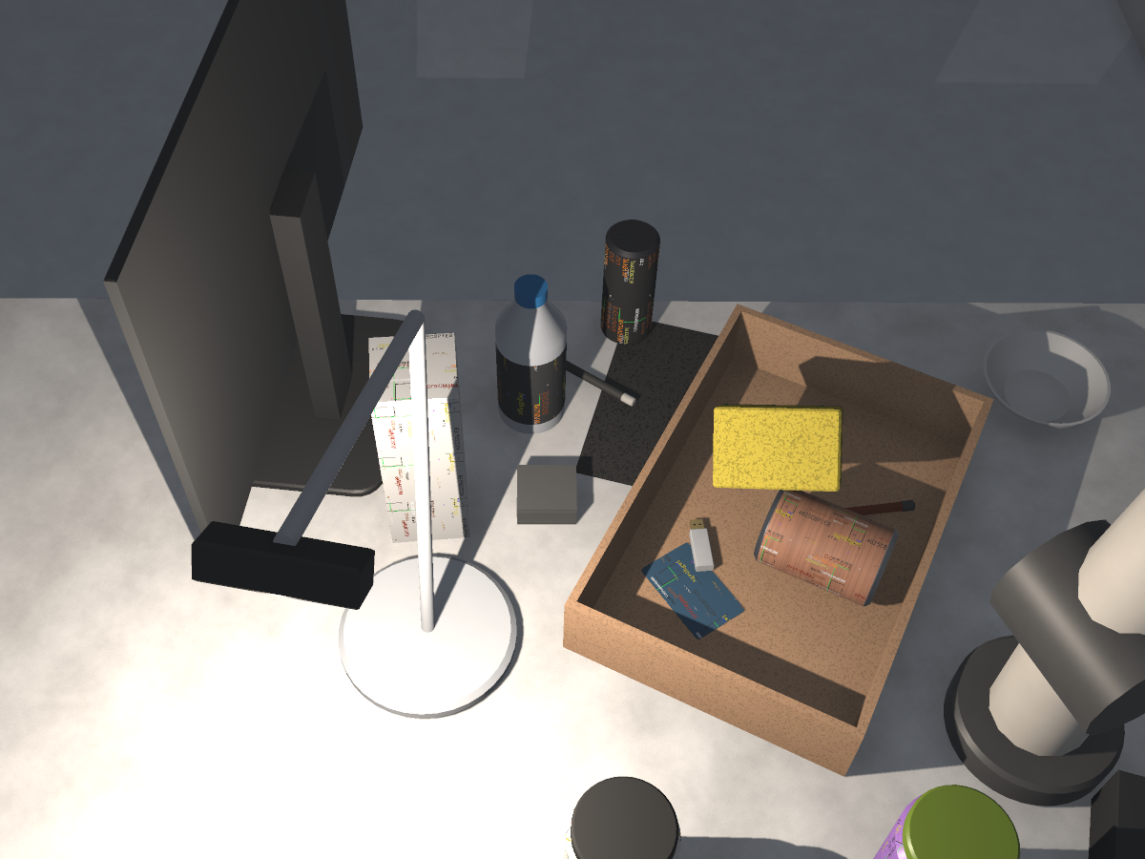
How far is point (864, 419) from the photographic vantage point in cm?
128.3

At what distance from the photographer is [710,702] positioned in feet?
3.53

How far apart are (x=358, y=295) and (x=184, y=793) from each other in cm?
147.0

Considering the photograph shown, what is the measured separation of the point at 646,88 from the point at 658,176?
10.95 inches

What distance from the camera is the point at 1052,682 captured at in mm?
941

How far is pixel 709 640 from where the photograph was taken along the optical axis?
113.2cm

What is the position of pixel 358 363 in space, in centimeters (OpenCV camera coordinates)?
(-21.7, -6.7, 130.4)

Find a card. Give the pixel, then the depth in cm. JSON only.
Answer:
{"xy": [692, 592], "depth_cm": 116.0}

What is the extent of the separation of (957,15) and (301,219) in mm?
2350

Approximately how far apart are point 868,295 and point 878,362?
1244 mm

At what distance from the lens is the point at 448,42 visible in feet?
9.40

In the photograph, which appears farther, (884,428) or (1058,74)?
(1058,74)

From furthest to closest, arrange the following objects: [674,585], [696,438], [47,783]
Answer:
[696,438] > [674,585] > [47,783]

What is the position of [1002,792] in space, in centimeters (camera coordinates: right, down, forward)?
(35.0, 29.6, 105.0)

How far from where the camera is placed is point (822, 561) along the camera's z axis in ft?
3.66

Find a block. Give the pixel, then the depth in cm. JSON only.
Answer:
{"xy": [547, 494], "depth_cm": 119.4}

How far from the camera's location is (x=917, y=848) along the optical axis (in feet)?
2.92

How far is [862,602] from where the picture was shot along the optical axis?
1.12 metres

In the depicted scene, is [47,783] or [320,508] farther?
[320,508]
